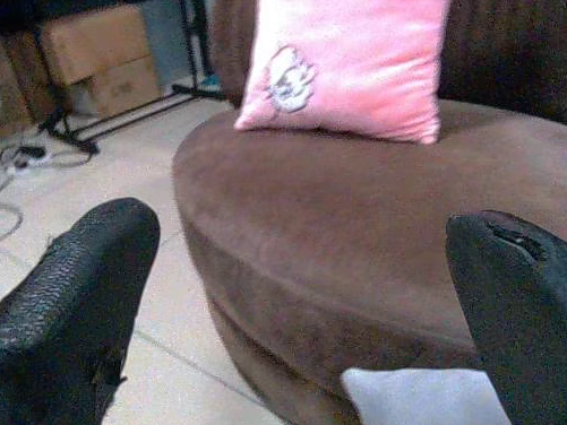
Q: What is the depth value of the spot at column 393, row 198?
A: About 497 mm
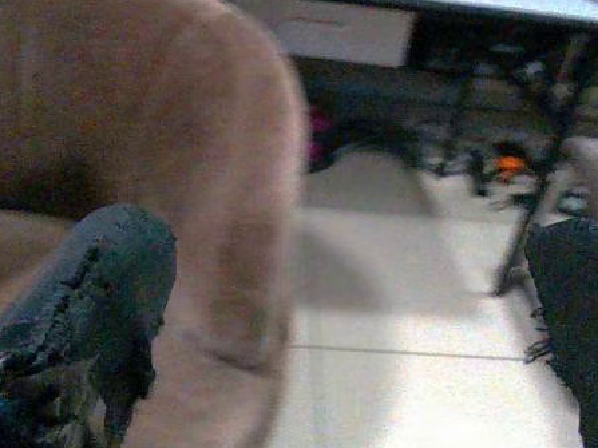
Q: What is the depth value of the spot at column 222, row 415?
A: About 613 mm
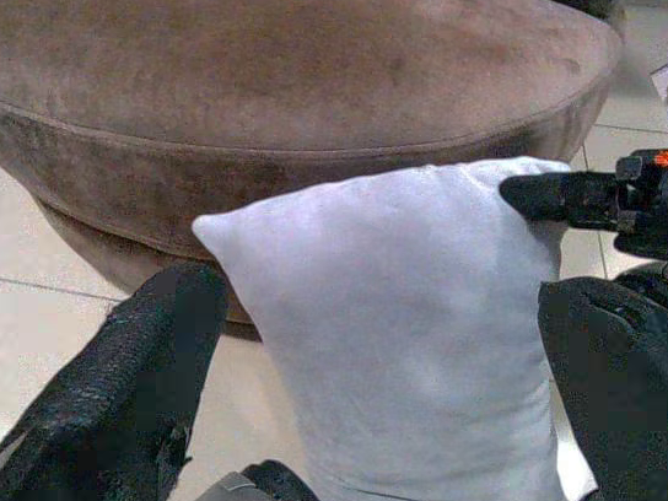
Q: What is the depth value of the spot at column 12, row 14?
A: About 416 mm
